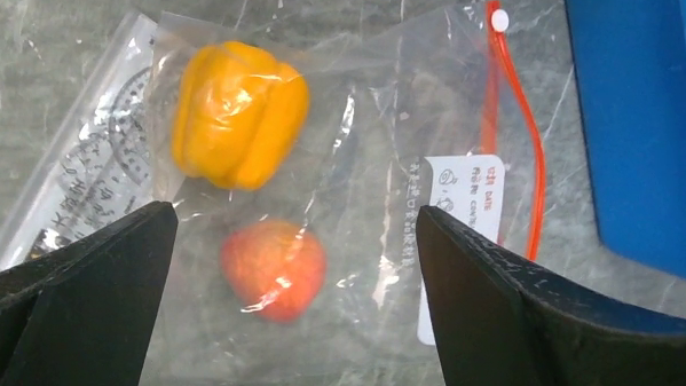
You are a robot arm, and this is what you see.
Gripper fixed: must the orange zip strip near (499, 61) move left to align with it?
yep
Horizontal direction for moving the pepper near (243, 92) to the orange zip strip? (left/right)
right
